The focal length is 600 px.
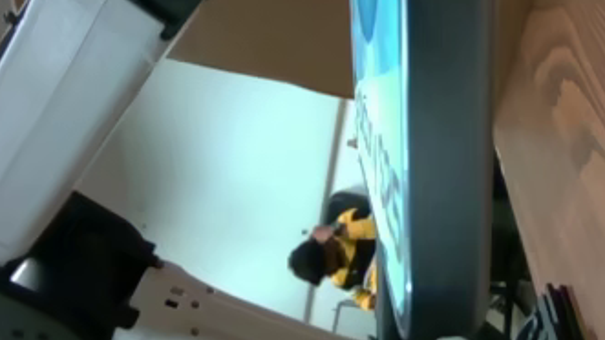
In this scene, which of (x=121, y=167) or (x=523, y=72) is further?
(x=121, y=167)

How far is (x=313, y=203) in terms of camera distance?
111.47 inches

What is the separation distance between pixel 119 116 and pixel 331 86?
58.9 cm

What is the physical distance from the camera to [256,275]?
3.105 meters

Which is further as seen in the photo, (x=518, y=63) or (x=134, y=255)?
(x=518, y=63)

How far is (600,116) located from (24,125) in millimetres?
451

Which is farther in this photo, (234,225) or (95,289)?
(234,225)

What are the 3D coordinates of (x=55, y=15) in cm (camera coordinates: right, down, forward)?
(-10.3, -6.6, 26.9)

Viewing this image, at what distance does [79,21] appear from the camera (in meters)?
0.268

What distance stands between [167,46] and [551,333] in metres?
0.400

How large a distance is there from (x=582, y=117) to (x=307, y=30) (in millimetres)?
403

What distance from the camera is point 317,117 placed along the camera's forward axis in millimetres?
2606

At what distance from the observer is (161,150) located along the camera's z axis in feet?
9.372

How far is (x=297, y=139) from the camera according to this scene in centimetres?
267.9

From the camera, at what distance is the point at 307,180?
2773mm

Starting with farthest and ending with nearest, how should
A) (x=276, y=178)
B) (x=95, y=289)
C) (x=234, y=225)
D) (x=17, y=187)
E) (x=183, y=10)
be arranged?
(x=234, y=225)
(x=276, y=178)
(x=95, y=289)
(x=17, y=187)
(x=183, y=10)

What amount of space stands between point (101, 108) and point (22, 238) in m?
0.100

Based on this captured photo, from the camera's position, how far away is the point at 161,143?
2840 mm

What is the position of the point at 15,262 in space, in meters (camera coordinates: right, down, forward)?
(-0.155, 0.050, 0.355)

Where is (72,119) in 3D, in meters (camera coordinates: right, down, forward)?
(-0.105, -0.024, 0.296)

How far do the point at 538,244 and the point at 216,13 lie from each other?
51.6cm

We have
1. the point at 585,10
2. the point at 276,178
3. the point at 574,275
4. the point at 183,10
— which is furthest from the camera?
the point at 276,178

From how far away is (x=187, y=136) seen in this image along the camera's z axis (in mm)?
2790
